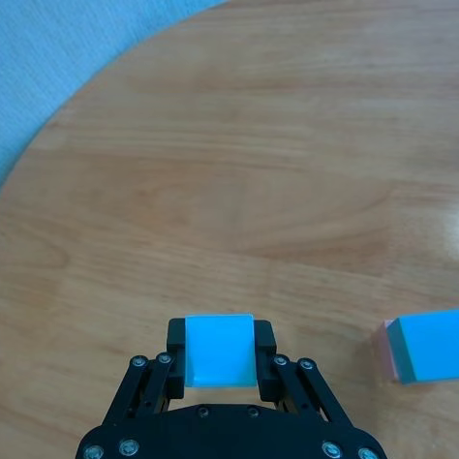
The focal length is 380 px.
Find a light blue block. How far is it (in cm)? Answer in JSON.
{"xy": [221, 360], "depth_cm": 15.6}
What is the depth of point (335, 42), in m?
0.343
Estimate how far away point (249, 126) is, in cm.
33.0
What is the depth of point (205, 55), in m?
0.381
